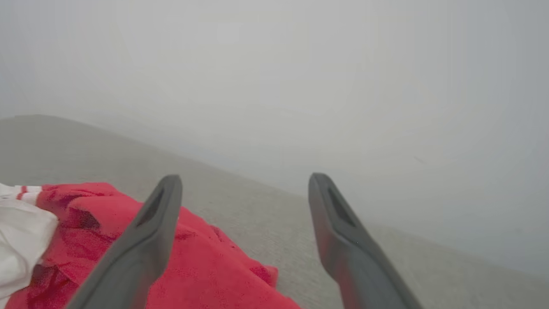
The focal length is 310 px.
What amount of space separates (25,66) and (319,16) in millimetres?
685

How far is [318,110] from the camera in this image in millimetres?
482

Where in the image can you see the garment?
(214, 295)

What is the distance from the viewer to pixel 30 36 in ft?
2.041

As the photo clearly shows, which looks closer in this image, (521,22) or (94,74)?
(521,22)

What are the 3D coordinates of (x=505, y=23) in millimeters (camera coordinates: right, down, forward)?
(255, -144, 358)

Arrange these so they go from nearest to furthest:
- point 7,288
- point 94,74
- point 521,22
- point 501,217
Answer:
point 7,288 < point 521,22 < point 501,217 < point 94,74

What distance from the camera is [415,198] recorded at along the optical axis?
1.611 ft

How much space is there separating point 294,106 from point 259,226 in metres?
0.218

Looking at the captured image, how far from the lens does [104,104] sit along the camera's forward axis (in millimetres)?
646

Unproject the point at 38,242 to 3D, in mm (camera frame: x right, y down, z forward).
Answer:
(-173, 65, 215)

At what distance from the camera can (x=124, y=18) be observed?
52.9cm

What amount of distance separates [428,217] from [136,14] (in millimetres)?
579

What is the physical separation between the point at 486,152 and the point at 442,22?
175mm

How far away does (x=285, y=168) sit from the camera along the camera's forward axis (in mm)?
552

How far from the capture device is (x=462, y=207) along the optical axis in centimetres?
47.3

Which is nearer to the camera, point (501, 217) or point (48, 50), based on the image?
point (501, 217)

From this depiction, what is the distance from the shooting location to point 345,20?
1.347 ft
